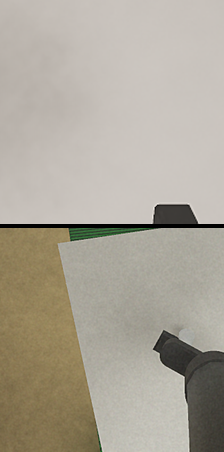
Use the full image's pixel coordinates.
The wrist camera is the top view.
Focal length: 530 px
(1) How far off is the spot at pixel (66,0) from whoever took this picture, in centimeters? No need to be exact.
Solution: 22 centimeters.
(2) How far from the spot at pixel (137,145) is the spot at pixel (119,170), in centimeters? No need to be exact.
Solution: 1 centimeter.
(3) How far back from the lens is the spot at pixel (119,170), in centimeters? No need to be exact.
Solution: 20 centimeters.
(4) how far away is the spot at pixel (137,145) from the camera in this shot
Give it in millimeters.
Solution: 206 millimeters.
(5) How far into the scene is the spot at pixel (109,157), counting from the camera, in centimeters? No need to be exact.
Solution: 21 centimeters.
